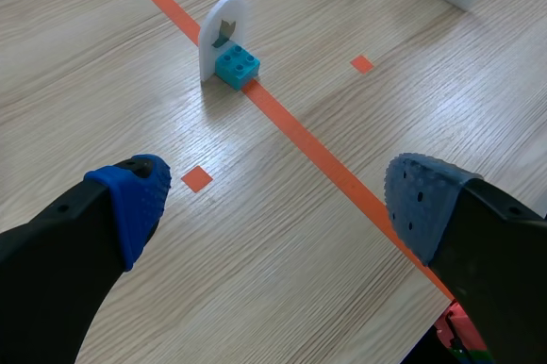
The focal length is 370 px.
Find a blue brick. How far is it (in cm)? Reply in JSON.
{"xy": [238, 67], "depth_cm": 35.3}
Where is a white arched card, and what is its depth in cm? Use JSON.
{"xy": [229, 10], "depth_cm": 32.3}
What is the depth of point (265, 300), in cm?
28.0
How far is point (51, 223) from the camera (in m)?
0.08
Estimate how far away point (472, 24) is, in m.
0.43
